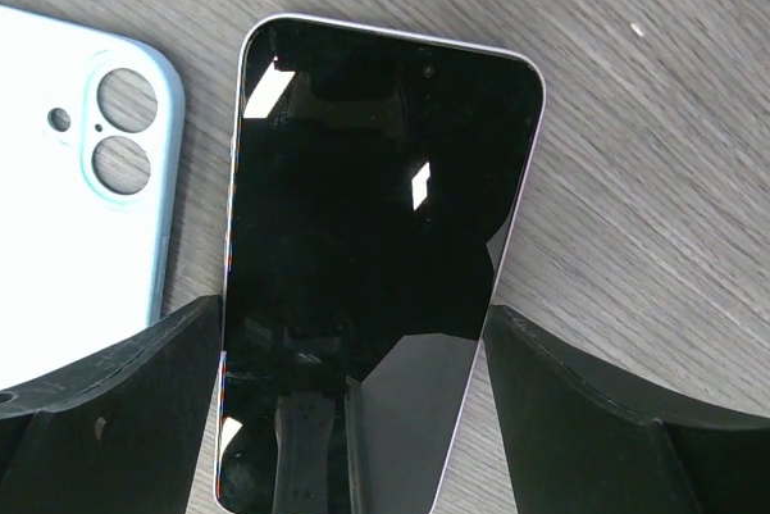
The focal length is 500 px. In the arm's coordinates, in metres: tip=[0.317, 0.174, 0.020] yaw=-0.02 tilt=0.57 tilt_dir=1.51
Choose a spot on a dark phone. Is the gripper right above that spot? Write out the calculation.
Dark phone: pixel (383, 142)
Going straight down, the gripper lands at: (352, 314)
Gap right in the image: about 0.008 m
Gap up in the image: about 0.050 m
Image right, in the arm's axes = (cos(yaw), sin(yaw)) = (cos(-0.02), sin(-0.02)) = (1.000, -0.020)
Image up, in the arm's axes = (-sin(yaw), cos(yaw)) = (0.020, 1.000)
Move = gap right * image right + gap up * image up = 0.008 * (1.000, -0.020) + 0.050 * (0.020, 1.000) = (0.009, 0.050) m
Goal = tip + move = (0.317, 0.174) + (0.009, 0.050) = (0.326, 0.224) m
Length of the move = sqrt(0.009^2 + 0.050^2) = 0.051 m
Lined up (within 0.02 m)? 0.051 >= 0.02, so no
